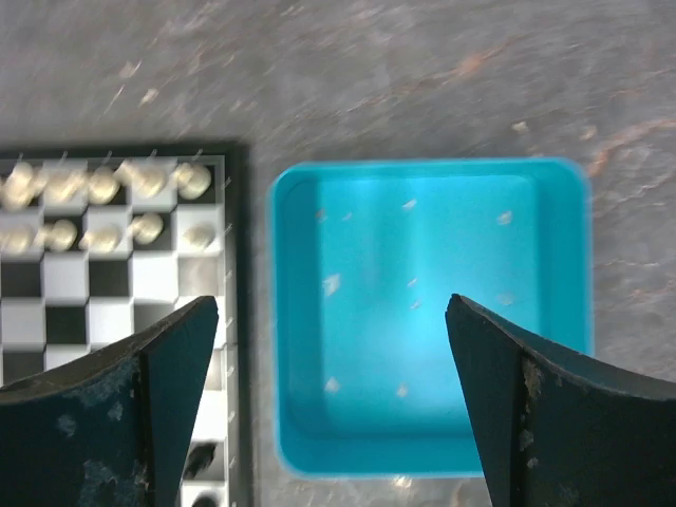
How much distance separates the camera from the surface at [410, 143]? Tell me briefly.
The depth of the surface at [410, 143] is 0.291 m.
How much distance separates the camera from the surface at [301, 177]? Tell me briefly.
The depth of the surface at [301, 177] is 0.272 m.
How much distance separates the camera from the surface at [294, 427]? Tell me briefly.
The depth of the surface at [294, 427] is 0.289 m.
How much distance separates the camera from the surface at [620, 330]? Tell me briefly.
The depth of the surface at [620, 330] is 0.288 m.
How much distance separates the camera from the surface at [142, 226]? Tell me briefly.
The depth of the surface at [142, 226] is 0.275 m.
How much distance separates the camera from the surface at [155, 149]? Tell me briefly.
The depth of the surface at [155, 149] is 0.282 m.
